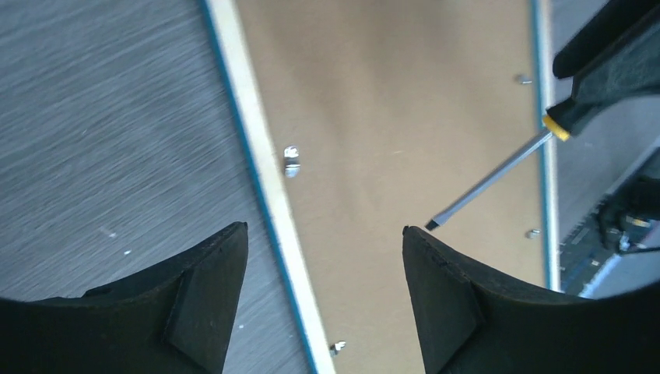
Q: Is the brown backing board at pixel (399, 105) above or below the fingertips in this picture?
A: above
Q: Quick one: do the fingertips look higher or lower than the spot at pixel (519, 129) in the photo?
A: lower
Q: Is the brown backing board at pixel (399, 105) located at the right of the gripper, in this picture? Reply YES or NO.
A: YES
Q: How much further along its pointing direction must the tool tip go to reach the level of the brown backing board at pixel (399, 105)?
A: 16.0 centimeters
